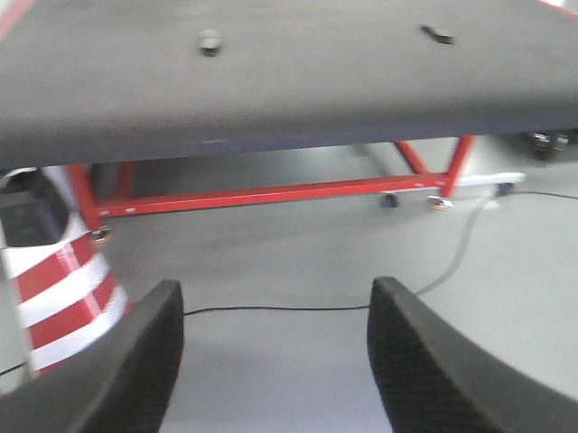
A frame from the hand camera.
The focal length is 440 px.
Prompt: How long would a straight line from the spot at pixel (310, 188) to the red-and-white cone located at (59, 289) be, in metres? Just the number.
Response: 0.916

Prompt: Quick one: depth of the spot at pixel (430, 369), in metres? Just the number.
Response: 0.084

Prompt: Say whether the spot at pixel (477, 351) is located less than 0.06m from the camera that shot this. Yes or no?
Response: no

